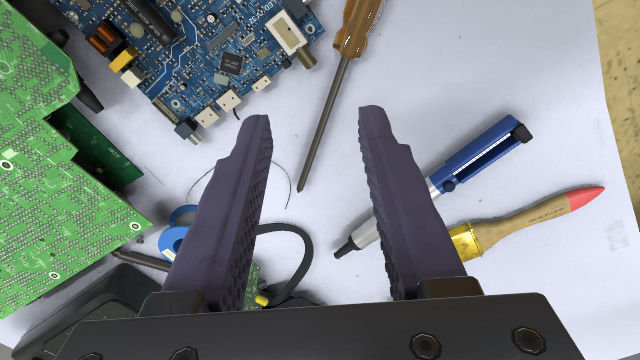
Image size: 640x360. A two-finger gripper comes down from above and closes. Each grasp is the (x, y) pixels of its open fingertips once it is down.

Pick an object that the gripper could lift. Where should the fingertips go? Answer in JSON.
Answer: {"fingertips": [[70, 9], [171, 78]]}

